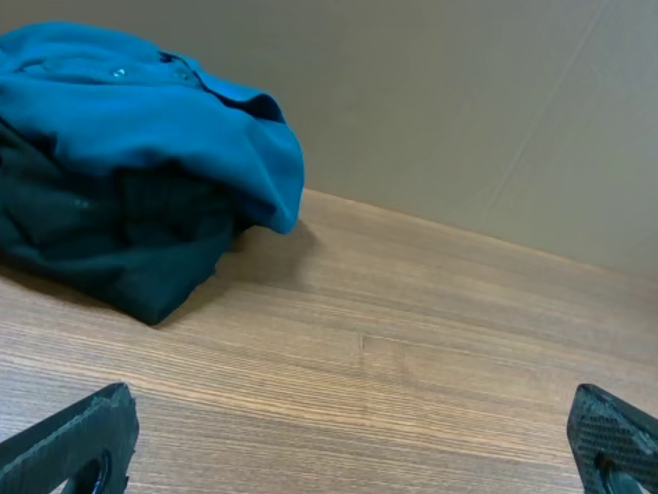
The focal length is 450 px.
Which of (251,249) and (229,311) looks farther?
(251,249)

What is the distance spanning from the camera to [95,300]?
342 millimetres

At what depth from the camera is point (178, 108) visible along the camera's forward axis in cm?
35.2

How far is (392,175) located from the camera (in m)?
0.606

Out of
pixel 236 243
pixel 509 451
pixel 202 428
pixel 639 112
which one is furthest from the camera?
pixel 639 112

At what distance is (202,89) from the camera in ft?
1.394

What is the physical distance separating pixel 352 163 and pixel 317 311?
263 mm

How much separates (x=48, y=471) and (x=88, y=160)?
0.896 ft

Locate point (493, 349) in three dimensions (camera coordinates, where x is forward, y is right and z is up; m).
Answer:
(0.421, 0.158, -0.099)

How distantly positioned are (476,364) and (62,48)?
443 mm

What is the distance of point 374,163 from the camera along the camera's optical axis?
0.598 metres

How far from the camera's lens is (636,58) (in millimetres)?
516

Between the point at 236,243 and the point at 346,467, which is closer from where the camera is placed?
the point at 346,467

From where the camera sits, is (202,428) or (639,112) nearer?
(202,428)

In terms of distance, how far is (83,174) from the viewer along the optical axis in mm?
311

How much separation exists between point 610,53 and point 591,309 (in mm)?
315

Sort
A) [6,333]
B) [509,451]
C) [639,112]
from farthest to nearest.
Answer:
[639,112] → [509,451] → [6,333]

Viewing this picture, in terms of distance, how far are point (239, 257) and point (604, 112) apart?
49.0cm

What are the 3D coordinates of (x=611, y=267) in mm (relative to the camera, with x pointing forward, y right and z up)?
(673, 445, -32)

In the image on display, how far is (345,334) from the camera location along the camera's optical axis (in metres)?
0.383

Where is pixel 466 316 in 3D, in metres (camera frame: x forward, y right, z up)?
(0.455, 0.143, -0.072)

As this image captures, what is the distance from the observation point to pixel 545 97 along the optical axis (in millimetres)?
544

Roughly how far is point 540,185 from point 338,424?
46.5 cm
